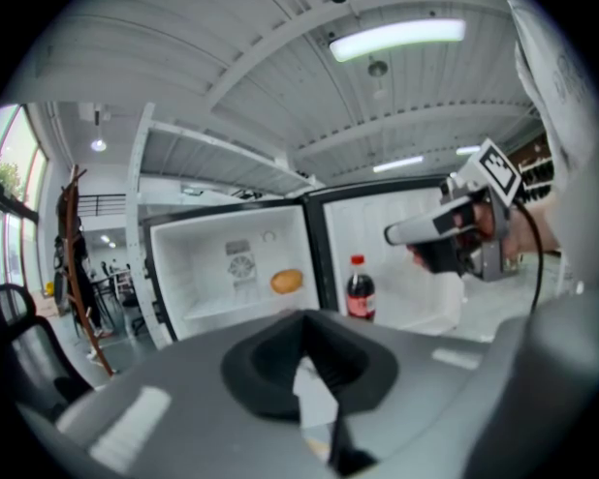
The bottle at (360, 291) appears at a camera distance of 0.275 meters.
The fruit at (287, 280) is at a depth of 0.391 meters.
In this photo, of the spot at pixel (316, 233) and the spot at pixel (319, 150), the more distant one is the spot at pixel (319, 150).
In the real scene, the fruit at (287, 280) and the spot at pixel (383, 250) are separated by 0.259 meters, point to point.
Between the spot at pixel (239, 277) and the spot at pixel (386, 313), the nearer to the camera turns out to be the spot at pixel (386, 313).
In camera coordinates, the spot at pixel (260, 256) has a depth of 0.531 meters.
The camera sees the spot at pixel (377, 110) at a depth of 1.610 meters.
